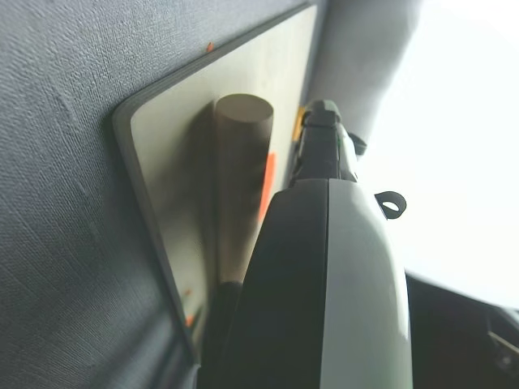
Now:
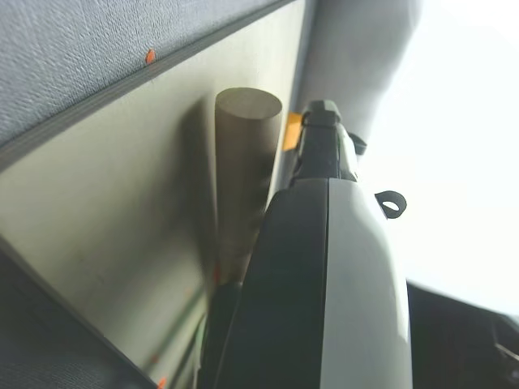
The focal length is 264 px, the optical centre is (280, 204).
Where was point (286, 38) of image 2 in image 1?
[299, 41]
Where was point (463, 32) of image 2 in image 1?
[456, 37]
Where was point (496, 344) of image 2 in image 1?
[489, 332]
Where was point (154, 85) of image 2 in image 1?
[211, 71]
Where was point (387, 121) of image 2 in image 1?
[388, 118]
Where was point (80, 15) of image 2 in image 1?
[175, 23]
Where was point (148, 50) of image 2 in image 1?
[207, 47]
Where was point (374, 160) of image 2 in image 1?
[375, 154]
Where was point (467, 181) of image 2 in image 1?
[462, 174]
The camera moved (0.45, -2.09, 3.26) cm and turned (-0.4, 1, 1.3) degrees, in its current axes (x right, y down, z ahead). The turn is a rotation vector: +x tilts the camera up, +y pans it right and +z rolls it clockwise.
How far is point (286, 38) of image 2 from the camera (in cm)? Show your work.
Same point in image 1: (299, 41)
Lens distortion: small
With the camera's turn undone = (299, 41) rotated by (0.4, -1, -1.3) degrees = (291, 38)
Shift in x = 291 - 286 = 5 px, too small to triangulate
Estimated depth: about 18.1 cm
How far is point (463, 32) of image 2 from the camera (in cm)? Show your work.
Same point in image 1: (456, 37)
Lens distortion: too large to triangulate
Estimated depth: about 25.7 cm
